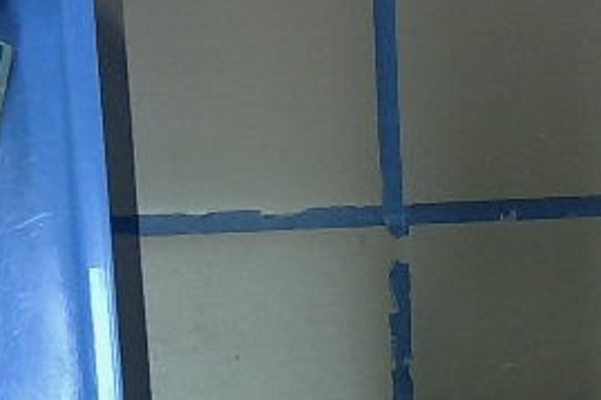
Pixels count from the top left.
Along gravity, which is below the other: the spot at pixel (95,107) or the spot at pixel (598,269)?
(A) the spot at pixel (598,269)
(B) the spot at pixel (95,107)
(A) the spot at pixel (598,269)
